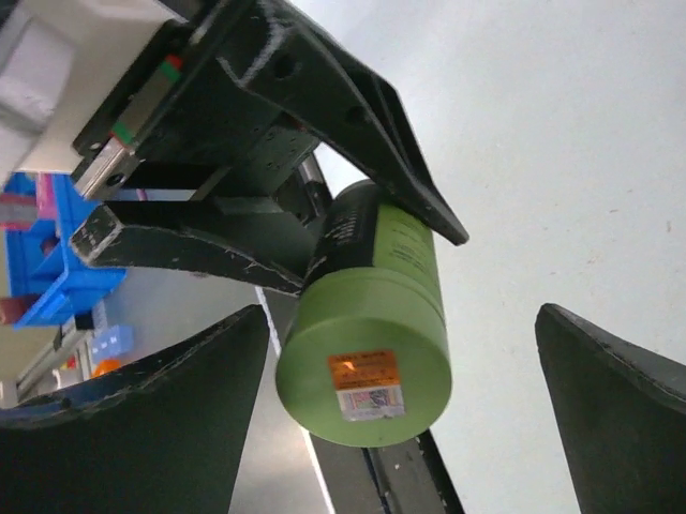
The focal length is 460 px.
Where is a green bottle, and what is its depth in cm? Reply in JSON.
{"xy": [363, 366], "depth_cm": 12.4}
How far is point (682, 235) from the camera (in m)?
0.31
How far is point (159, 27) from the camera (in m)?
0.12
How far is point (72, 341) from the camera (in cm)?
74.8
